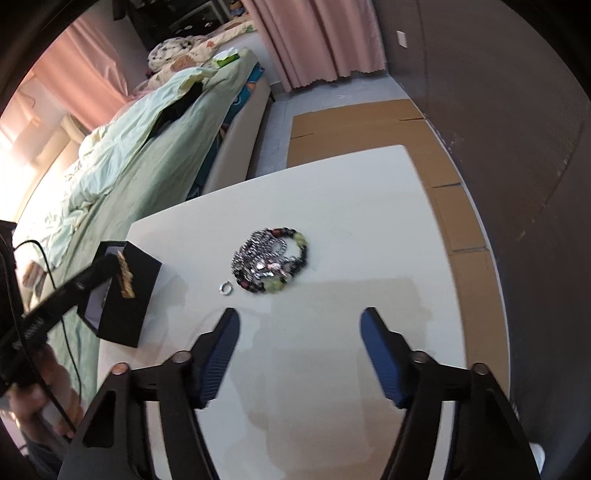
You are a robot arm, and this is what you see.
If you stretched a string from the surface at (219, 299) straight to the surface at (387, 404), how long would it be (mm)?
164 mm.
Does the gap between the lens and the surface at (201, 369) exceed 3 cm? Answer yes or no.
Yes.
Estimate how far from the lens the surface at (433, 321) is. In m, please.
0.129 m.
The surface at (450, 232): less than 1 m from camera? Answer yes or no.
Yes.
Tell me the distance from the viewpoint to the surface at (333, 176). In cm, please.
21.6 cm.
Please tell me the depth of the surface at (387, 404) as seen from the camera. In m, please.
0.116 m.
